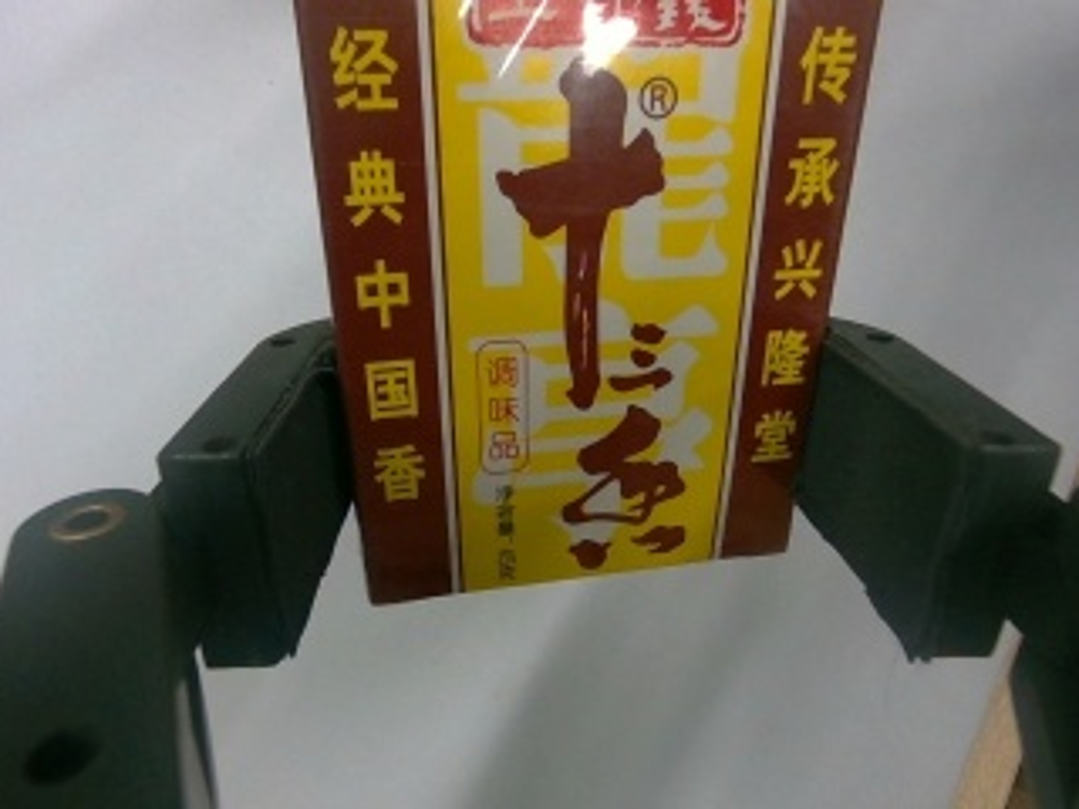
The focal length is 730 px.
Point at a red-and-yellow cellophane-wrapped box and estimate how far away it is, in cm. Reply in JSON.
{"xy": [585, 156], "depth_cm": 7.7}
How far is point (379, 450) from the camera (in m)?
0.082
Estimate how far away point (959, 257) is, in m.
0.197
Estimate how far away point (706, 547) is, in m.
0.093
